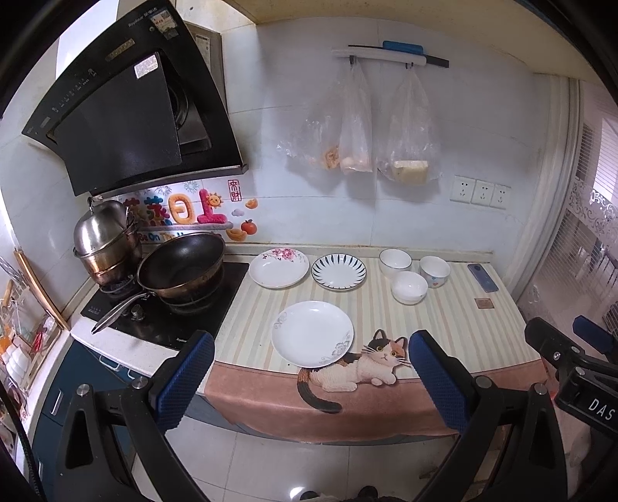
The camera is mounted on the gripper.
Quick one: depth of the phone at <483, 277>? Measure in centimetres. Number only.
70.0
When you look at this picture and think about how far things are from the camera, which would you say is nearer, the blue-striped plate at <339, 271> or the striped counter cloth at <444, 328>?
striped counter cloth
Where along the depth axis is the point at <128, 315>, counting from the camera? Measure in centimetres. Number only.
62.3
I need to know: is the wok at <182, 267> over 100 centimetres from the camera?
No
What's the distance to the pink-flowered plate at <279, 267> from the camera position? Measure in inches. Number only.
32.4
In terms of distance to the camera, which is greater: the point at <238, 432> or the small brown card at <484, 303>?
point at <238, 432>
